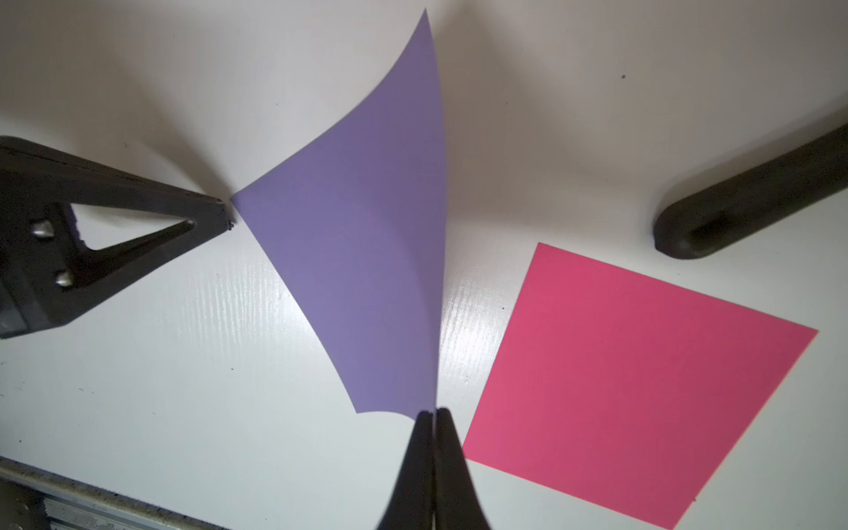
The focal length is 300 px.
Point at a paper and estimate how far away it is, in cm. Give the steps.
Location: (637, 370)
Opposite edges: (501, 344), (743, 430)
Span in pixels = √((743 - 501)² + (430 - 344)²) = 257 px
Real span ≈ 14.5 cm
Depth = focal length · real span / span in pixels = 300 · 14.5 / 257 = 16.9 cm
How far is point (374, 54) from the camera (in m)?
0.14
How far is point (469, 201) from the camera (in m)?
0.15
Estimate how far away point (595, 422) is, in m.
0.18
